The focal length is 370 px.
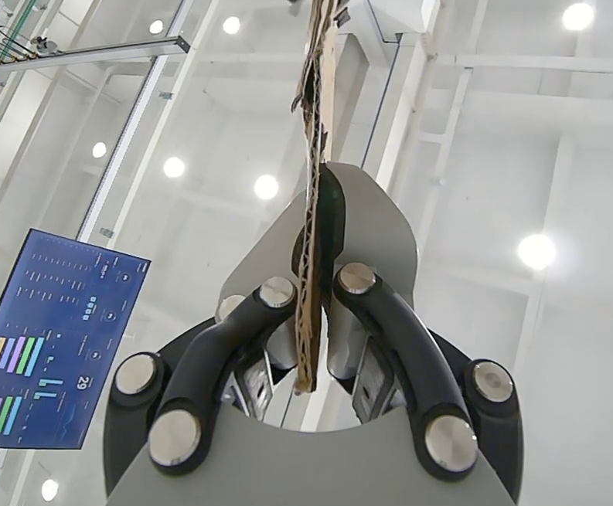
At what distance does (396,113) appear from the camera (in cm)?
308.5

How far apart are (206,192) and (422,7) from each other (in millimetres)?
2847

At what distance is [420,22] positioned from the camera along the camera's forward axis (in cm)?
275.7

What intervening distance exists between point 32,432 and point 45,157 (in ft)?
9.499

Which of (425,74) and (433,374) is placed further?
(425,74)

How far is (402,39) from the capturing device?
3047 millimetres

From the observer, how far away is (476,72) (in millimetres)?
3028

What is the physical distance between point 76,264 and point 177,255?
2070 millimetres

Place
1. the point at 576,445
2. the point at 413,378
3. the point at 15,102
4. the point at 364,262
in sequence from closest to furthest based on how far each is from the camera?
the point at 413,378
the point at 364,262
the point at 576,445
the point at 15,102

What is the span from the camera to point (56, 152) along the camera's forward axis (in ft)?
13.103

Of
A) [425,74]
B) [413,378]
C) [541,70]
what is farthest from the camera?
[425,74]

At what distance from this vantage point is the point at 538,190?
2775 mm

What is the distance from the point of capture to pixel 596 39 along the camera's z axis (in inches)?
97.11

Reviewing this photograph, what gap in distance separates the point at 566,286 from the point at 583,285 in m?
0.113

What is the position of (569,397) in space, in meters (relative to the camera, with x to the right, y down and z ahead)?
(1.735, 0.982, 2.478)

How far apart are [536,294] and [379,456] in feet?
10.350

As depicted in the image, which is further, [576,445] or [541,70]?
[541,70]

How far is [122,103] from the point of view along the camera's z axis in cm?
410.9

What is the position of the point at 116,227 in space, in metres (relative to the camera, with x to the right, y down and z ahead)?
(-1.611, -0.213, 3.168)

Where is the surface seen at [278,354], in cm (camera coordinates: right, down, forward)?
(-0.7, 2.4, 9.2)

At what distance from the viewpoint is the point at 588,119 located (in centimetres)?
251.0

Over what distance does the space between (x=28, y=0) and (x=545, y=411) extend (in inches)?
232.45
